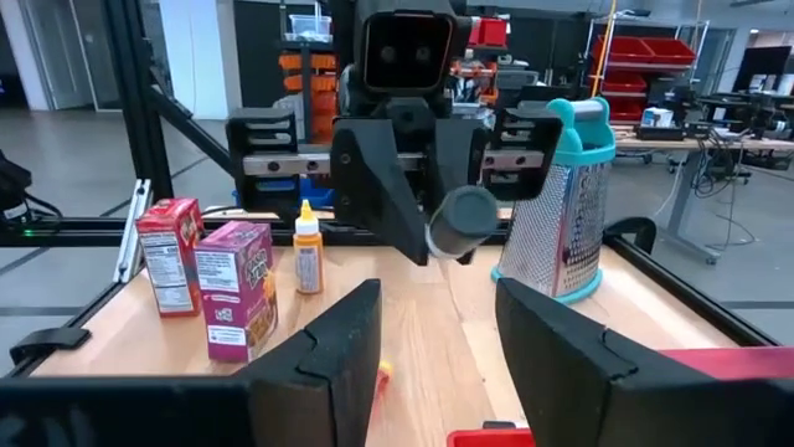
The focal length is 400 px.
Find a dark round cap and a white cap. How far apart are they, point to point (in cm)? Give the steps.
Dark round cap: at (464, 222), depth ≈ 12.8 cm
White cap: at (307, 224), depth ≈ 48.4 cm
Offset across the image ≈ 13.1 cm
Depth offset = 48.4 - 12.8 = 35.6 cm
Total distance = √(offset across the image² + depth offset²) = √(13.1² + 35.6²) = 37.9 cm
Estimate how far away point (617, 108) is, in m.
4.51
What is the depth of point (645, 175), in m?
4.34
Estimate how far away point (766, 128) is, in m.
2.39
